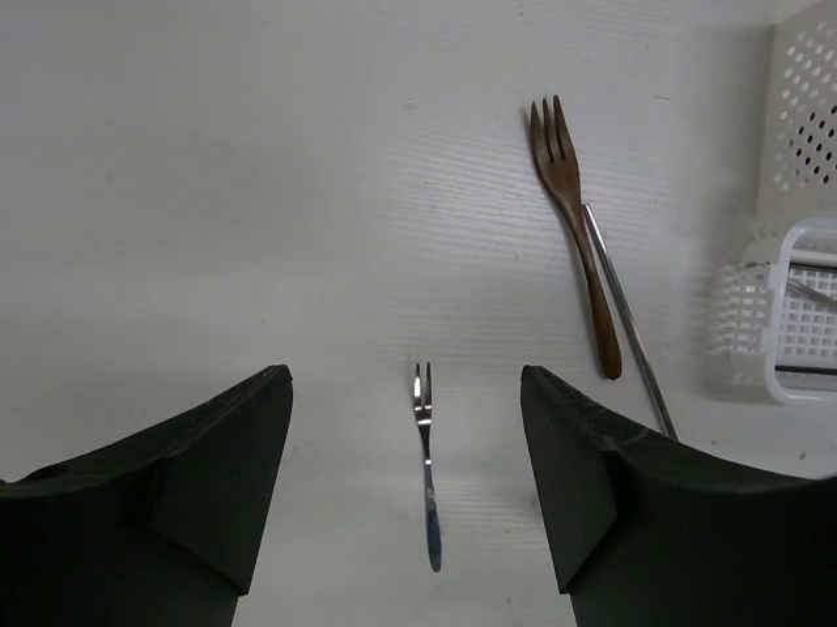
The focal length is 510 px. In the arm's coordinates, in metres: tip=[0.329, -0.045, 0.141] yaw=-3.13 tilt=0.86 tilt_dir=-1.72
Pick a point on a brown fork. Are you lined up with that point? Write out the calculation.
Brown fork: pixel (577, 222)
Spot straight below the gripper: (366, 340)
Offset right in the picture ≈ 0.119 m
Offset up in the picture ≈ 0.066 m
Picture right, in the arm's axes = (cos(yaw), sin(yaw)) = (cos(-3.13), sin(-3.13)) = (-1.000, -0.012)
Picture up, in the arm's axes = (-sin(yaw), cos(yaw)) = (0.012, -1.000)
Move = offset right × picture right + offset up × picture up = 0.119 × (-1.000, -0.012) + 0.066 × (0.012, -1.000) = (-0.118, -0.067) m
New position = tip + move = (0.329, -0.045) + (-0.118, -0.067) = (0.211, -0.112) m
Distance to move = √((-0.118)² + (-0.067)²) = 0.136 m
Lined up (within 0.02 m)? 0.136 ≥ 0.02, so no
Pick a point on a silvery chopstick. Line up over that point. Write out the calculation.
Silvery chopstick: pixel (628, 320)
Spot straight below the gripper: (366, 340)
Offset right in the picture ≈ 0.155 m
Offset up in the picture ≈ 0.009 m
Picture right, in the arm's axes = (cos(yaw), sin(yaw)) = (cos(-3.13), sin(-3.13)) = (-1.000, -0.012)
Picture up, in the arm's axes = (-sin(yaw), cos(yaw)) = (0.012, -1.000)
Move = offset right × picture right + offset up × picture up = 0.155 × (-1.000, -0.012) + 0.009 × (0.012, -1.000) = (-0.155, -0.011) m
New position = tip + move = (0.329, -0.045) + (-0.155, -0.011) = (0.174, -0.056) m
Distance to move = √((-0.155)² + (-0.011)²) = 0.155 m
Lined up already (within 0.02 m)? 0.155 ≥ 0.02, so no
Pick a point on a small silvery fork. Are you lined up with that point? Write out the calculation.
Small silvery fork: pixel (427, 464)
Spot straight below the gripper: (366, 340)
Offset right in the picture ≈ 0.033 m
Offset up in the picture ≈ -0.071 m
Picture right, in the arm's axes = (cos(yaw), sin(yaw)) = (cos(-3.13), sin(-3.13)) = (-1.000, -0.012)
Picture up, in the arm's axes = (-sin(yaw), cos(yaw)) = (0.012, -1.000)
Move = offset right × picture right + offset up × picture up = 0.033 × (-1.000, -0.012) + (-0.071) × (0.012, -1.000) = (-0.034, 0.071) m
New position = tip + move = (0.329, -0.045) + (-0.034, 0.071) = (0.295, 0.026) m
Distance to move = √((-0.034)² + 0.071²) = 0.079 m
Lined up (within 0.02 m)? 0.079 ≥ 0.02, so no
